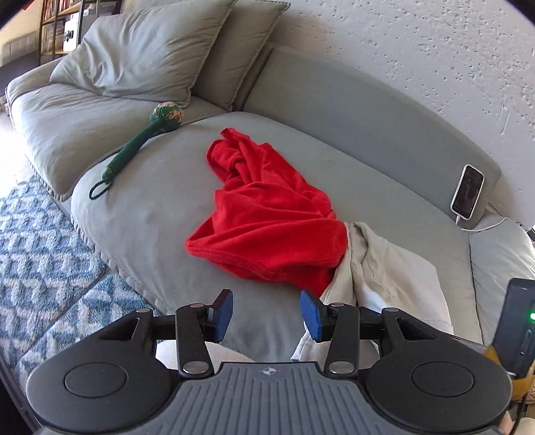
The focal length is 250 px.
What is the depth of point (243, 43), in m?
0.635
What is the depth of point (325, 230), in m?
0.255
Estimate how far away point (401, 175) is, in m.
0.662
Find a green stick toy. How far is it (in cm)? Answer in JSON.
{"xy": [166, 118], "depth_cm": 51.3}
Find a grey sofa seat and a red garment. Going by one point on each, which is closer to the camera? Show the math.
Grey sofa seat: pixel (138, 227), depth ≈ 29.8 cm
Red garment: pixel (272, 227), depth ≈ 23.8 cm
Compare the depths: 23.8 < 29.8
Answer: red garment
